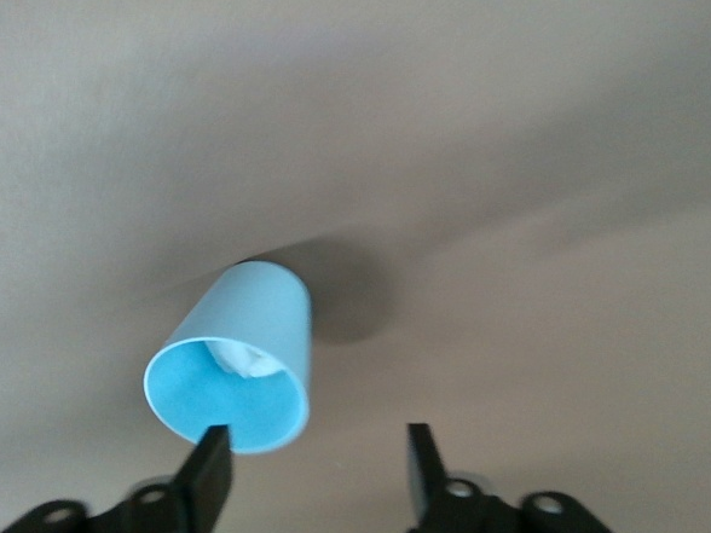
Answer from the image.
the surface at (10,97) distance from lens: 22.9cm
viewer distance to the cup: 25.8cm
